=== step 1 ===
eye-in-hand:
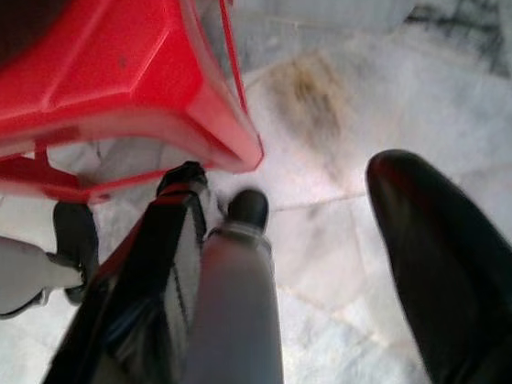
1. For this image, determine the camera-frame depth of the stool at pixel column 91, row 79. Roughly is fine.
182 mm
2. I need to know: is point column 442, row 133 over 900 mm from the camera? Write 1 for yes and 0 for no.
0
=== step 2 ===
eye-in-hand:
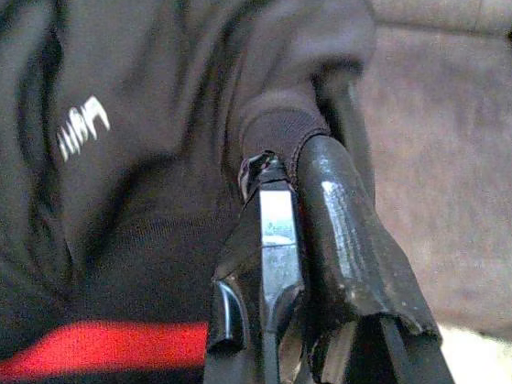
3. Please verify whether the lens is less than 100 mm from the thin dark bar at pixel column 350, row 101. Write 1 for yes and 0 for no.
0
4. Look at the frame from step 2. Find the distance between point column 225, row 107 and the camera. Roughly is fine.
166 mm
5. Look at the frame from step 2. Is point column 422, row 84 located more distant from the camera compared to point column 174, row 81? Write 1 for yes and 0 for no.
1
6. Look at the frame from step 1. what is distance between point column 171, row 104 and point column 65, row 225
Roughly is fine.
513 mm
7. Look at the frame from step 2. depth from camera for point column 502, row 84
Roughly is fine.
607 mm
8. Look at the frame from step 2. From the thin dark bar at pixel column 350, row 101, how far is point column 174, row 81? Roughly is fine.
79 mm
